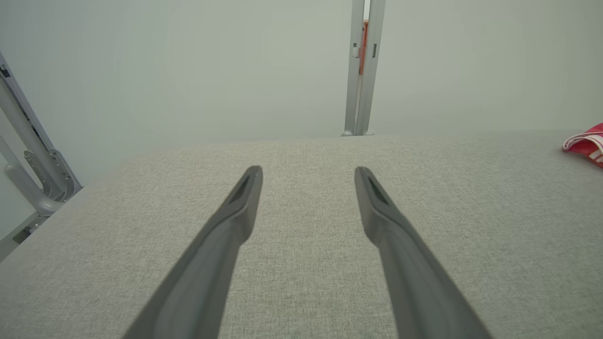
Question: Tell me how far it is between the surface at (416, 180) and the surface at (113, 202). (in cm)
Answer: approximately 40.5 cm

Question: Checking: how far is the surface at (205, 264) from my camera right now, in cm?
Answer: approximately 6.0 cm

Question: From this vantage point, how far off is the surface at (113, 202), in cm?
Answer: approximately 29.9 cm

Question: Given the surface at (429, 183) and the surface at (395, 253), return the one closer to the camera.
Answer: the surface at (395, 253)

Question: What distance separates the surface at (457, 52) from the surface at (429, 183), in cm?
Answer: approximately 54.0 cm

